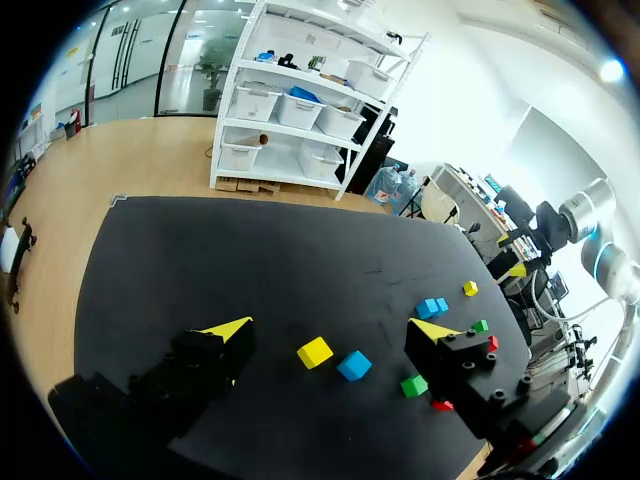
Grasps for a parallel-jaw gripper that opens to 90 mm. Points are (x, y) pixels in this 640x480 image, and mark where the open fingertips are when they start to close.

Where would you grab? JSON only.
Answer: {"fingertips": [[431, 294], [441, 325]]}

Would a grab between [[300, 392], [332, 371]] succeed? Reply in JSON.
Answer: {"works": false, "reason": "misses"}

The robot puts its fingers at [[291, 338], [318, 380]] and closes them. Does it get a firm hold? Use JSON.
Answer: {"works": true}

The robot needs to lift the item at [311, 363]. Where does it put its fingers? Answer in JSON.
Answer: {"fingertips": [[304, 338], [320, 371]]}

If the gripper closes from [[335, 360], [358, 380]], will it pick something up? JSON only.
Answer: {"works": true}

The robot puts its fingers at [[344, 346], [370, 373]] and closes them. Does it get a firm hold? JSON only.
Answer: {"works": true}

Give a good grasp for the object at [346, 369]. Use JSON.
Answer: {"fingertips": [[337, 353], [362, 380]]}

